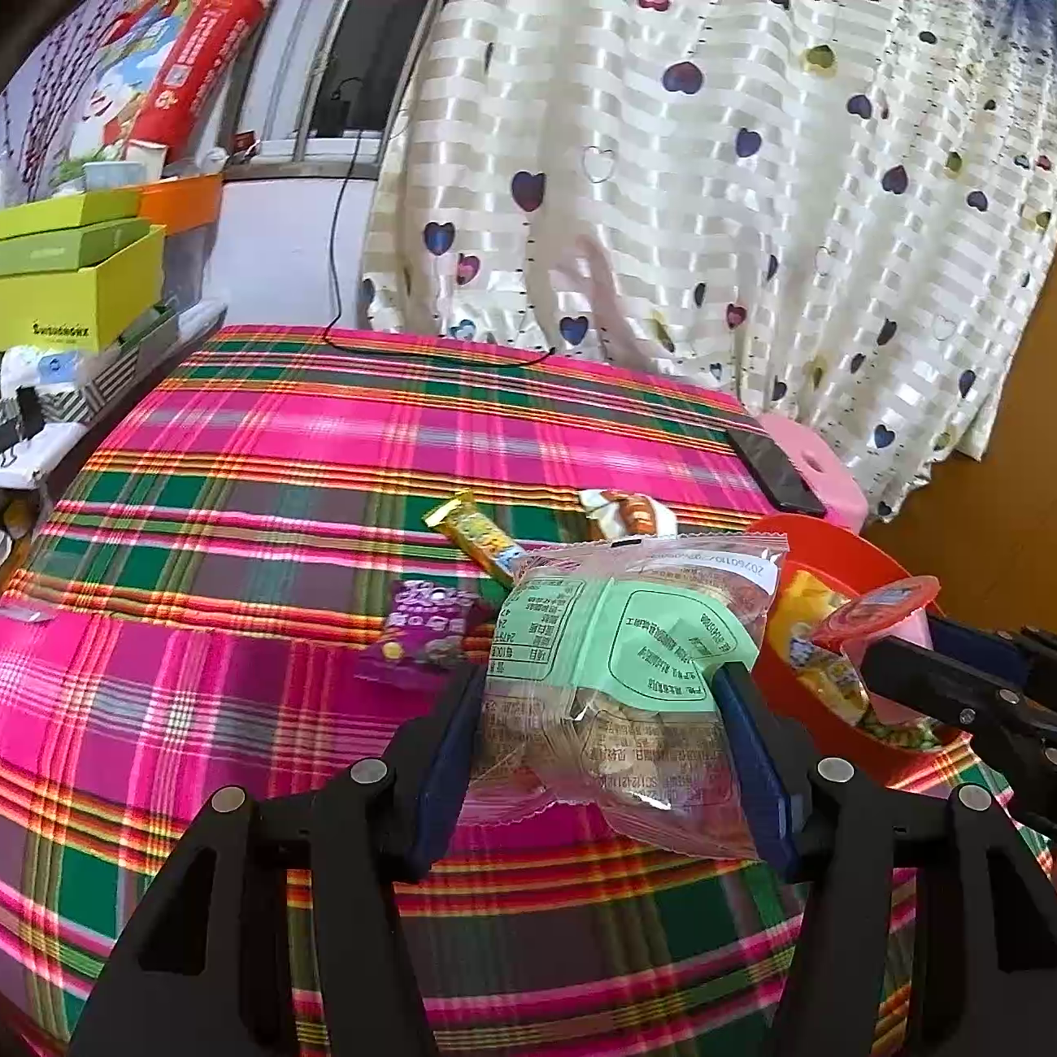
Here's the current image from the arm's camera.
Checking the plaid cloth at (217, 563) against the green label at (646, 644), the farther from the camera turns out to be the plaid cloth.
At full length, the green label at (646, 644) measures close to 2.1 in.
